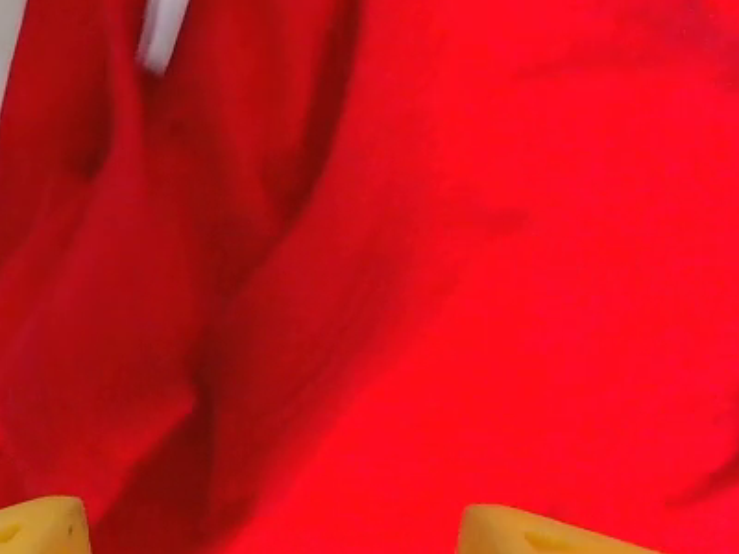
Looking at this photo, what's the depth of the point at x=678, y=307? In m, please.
0.246 m
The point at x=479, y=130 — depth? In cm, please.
20.6 cm
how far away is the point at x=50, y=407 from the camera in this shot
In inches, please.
6.0 in
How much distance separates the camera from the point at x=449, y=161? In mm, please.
201 mm
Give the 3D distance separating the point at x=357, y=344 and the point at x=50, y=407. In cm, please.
7.6 cm
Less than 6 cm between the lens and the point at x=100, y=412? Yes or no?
no
